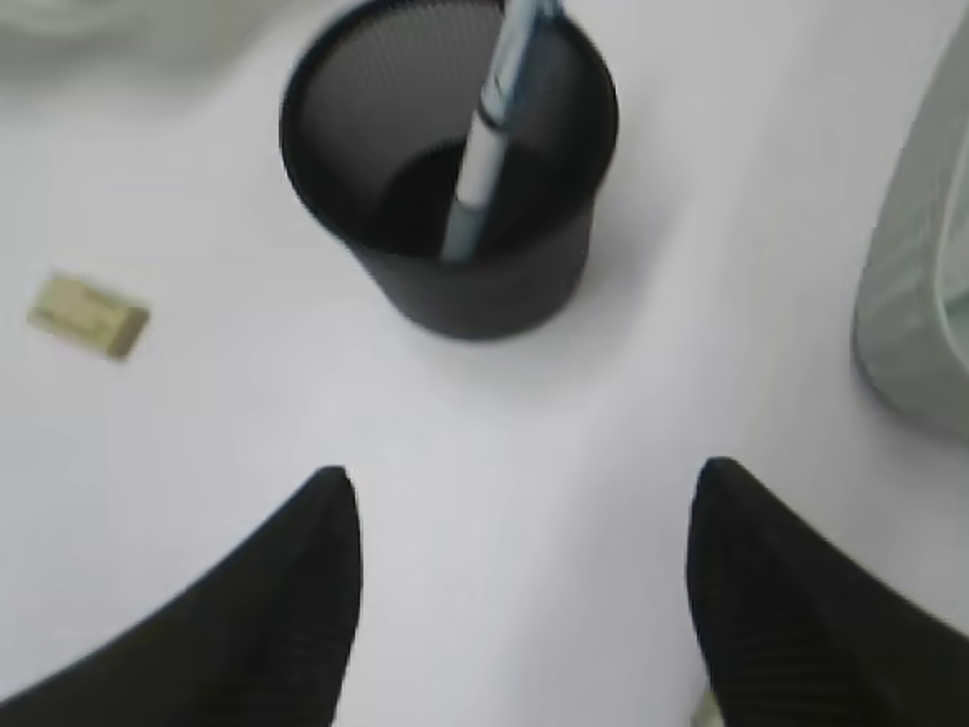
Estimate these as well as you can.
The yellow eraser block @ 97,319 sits 21.3 cm from the gripper's fingertips.
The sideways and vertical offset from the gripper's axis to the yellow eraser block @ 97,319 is 14.0 cm to the left and 2.9 cm down.
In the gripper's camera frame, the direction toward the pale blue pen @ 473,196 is up.
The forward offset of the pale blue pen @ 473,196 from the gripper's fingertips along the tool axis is 12.9 cm.
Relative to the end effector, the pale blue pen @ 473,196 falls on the left.
